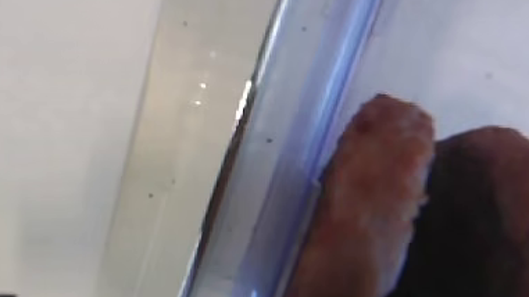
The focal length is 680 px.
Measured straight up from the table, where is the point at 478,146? ~4.9 centimeters
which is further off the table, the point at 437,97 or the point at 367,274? the point at 367,274
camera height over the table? ~18.7 centimeters
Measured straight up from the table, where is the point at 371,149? ~7.2 centimeters
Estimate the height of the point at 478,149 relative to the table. ~5.0 centimeters
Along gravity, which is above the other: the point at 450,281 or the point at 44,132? the point at 450,281
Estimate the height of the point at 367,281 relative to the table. ~8.9 centimeters
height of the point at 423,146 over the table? ~7.2 centimeters
